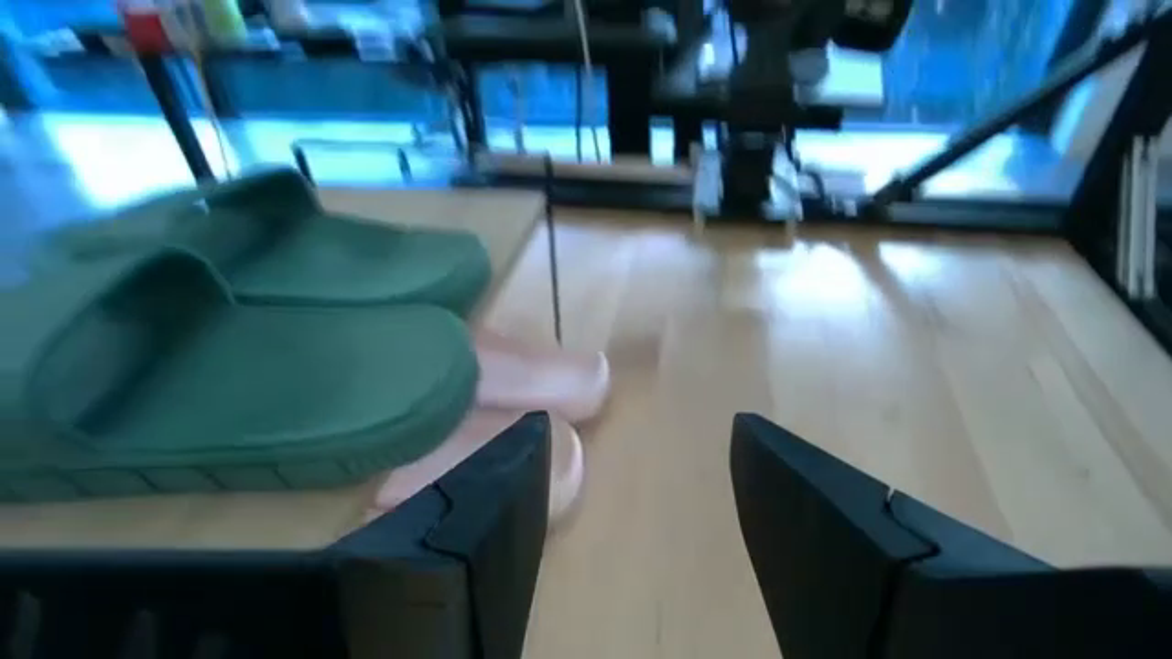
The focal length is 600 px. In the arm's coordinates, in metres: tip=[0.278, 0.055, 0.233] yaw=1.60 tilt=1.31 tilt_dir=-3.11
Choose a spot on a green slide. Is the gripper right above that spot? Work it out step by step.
Green slide: at (180, 392)
Where the gripper would land: below the picture
Offset right in the picture ≈ -0.170 m
Offset up in the picture ≈ 0.094 m
Picture right, in the arm's axes = (cos(yaw), sin(yaw)) = (cos(1.60), sin(1.60)) = (-0.029, 1.000)
Picture up, in the arm's axes = (-sin(yaw), cos(yaw)) = (-1.000, -0.029)
Move = offset right * picture right + offset up * picture up = -0.170 * (-0.029, 1.000) + 0.094 * (-1.000, -0.029) = (-0.089, -0.173) m
New position = tip + move = (0.278, 0.055) + (-0.089, -0.173) = (0.189, -0.118) m
Distance to move = sqrt((-0.089)^2 + (-0.173)^2) = 0.195 m
Lined up (within 0.02 m)? 0.195 >= 0.02, so no
